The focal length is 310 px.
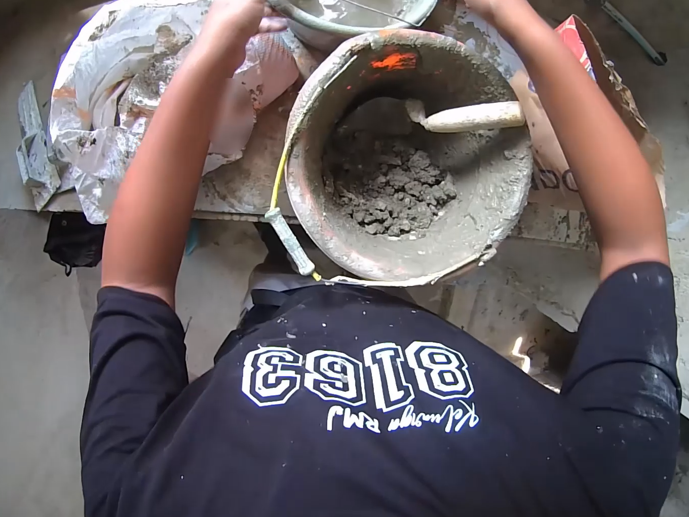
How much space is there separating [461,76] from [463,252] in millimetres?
220

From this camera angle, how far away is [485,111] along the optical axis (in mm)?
308

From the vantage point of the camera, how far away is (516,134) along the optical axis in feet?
1.056

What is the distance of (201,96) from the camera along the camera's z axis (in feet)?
0.751

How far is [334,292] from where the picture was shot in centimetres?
38.8

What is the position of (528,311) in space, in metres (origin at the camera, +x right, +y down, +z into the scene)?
(1.148, 0.345, 1.702)

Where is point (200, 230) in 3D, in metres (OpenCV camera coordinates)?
(-0.655, -0.122, 1.308)

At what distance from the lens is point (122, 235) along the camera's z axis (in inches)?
9.33

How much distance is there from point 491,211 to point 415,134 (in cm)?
18.1

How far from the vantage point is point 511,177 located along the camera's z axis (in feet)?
1.130

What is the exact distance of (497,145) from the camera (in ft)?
1.170

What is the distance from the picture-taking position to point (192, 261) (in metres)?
1.346

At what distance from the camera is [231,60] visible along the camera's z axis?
0.238 meters

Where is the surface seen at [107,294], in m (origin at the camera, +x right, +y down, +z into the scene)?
(-0.225, 0.038, 0.232)

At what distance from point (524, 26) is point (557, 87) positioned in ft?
0.213

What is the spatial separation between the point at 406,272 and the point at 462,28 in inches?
18.83

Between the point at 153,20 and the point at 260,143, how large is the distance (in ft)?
0.879
